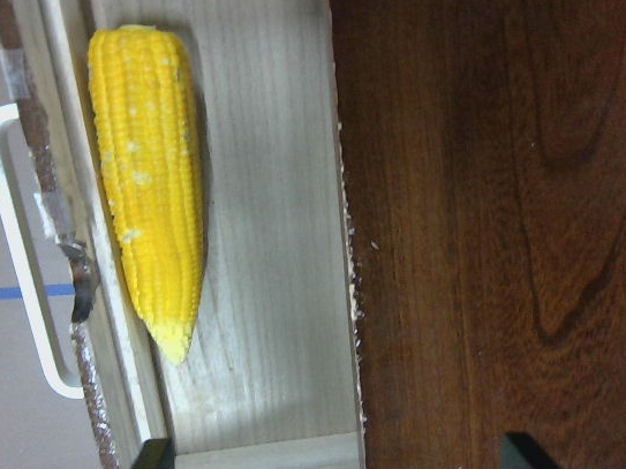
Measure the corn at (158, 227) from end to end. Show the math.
Physical size ≈ 17.6 cm
Endpoints: (133, 26), (176, 363)
Size in pixels = √((176 − 133)² + (363 − 26)²) = 340 px
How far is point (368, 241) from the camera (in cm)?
24.9
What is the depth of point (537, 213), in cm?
25.8
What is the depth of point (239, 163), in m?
0.295
